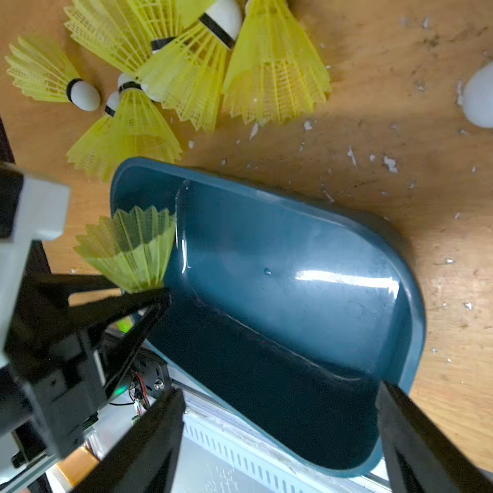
Prompt: What's the left-right separation from the fingertips to the neon yellow-green shuttlecock at (125, 245)? Answer in a sentence.
Response: I'd say 106mm to the left.

Prompt: What's the depth of the neon yellow-green shuttlecock at (125, 245) in this frame? Tell me briefly.
Response: Around 199mm.

